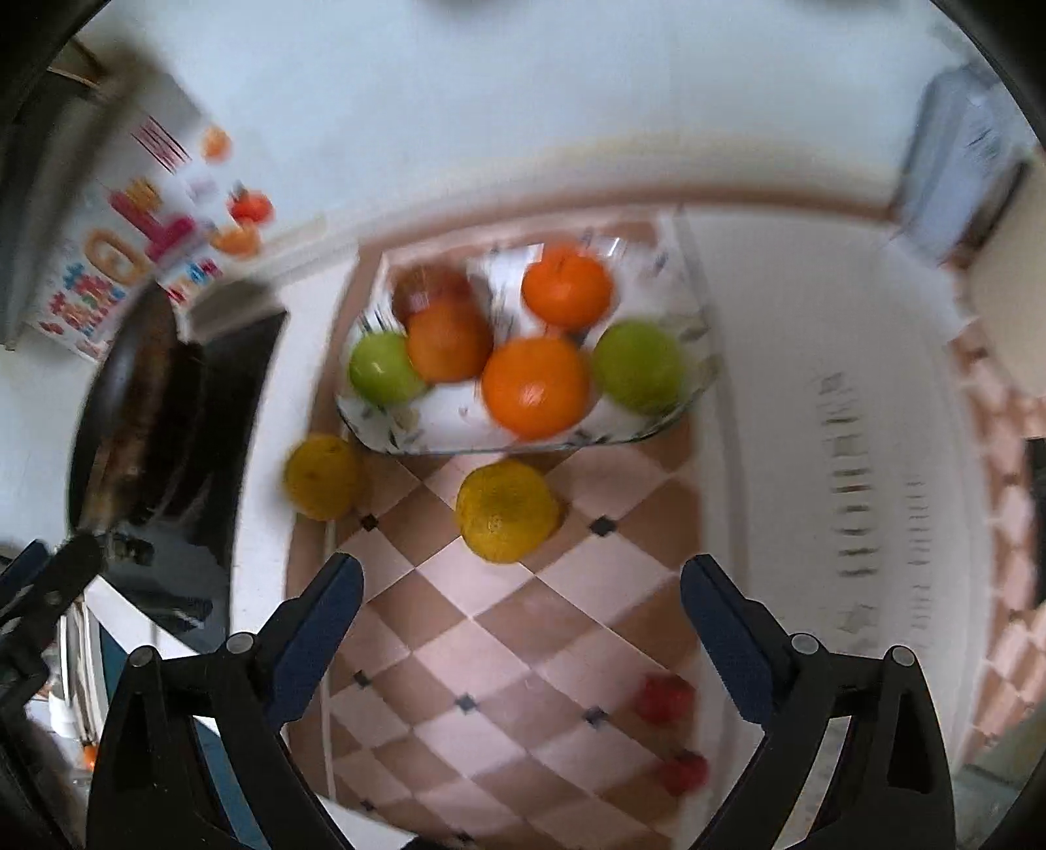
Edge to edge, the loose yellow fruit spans 55 mm.
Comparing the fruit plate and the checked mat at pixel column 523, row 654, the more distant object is the fruit plate.
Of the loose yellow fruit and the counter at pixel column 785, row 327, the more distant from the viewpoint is the counter.
